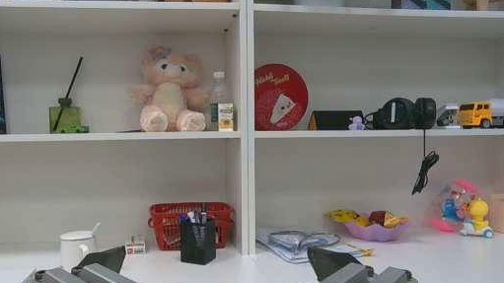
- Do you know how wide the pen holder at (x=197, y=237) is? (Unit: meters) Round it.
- It measures about 0.08 meters.
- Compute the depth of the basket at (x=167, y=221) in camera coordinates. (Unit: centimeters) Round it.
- 108 centimeters or so.
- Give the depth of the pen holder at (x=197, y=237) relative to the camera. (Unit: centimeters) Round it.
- The depth is 98 centimeters.
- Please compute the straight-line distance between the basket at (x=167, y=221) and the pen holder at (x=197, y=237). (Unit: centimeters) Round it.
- My estimate is 13 centimeters.
